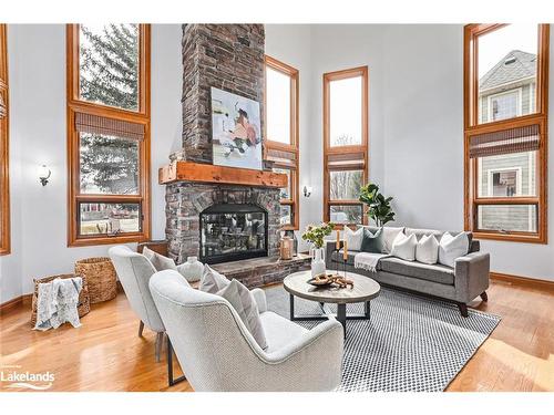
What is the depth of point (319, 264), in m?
2.910
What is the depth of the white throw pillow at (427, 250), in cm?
346.3
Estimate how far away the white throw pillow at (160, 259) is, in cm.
221.3
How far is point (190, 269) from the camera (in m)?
2.846
